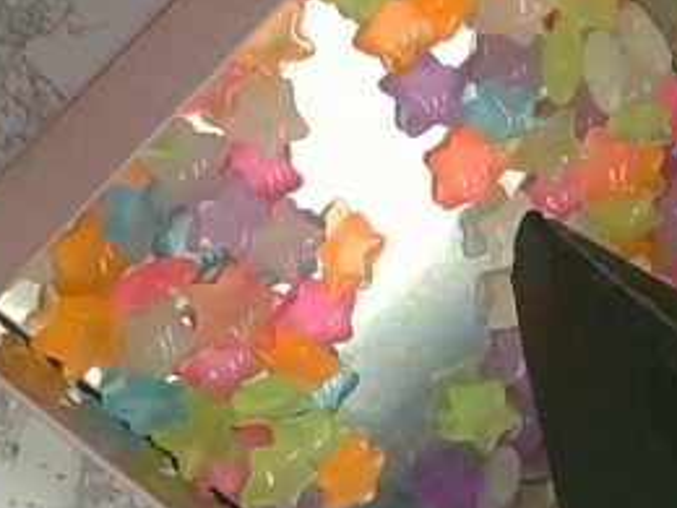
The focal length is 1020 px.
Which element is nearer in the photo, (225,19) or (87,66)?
(225,19)

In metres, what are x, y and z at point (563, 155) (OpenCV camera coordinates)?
(0.059, -0.027, 0.277)

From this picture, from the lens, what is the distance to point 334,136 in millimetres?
251

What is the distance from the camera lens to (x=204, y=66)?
194 millimetres

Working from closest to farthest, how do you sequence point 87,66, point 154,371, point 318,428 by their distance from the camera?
point 87,66, point 154,371, point 318,428

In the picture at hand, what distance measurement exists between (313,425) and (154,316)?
0.056 m

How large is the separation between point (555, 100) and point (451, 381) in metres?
0.083

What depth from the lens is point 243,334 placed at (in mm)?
255

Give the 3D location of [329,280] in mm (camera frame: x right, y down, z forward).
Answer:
(-3, 6, 263)

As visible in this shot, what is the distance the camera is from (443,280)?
0.281m

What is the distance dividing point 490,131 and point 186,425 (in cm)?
10.7

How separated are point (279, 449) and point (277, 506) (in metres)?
0.016

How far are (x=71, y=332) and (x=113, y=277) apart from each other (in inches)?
0.62

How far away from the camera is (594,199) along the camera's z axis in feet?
0.934

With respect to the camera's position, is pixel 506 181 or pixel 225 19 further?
pixel 506 181

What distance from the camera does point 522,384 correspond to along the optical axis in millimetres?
301

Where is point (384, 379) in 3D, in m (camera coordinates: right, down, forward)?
(0.012, 0.033, 0.286)

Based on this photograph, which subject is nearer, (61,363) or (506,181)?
(61,363)

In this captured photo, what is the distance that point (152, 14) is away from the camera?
0.229 meters

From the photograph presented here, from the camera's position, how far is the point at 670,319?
0.108 meters

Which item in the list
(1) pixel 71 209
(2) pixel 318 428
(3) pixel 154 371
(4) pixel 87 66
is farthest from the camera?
(2) pixel 318 428

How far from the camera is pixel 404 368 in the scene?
0.941ft
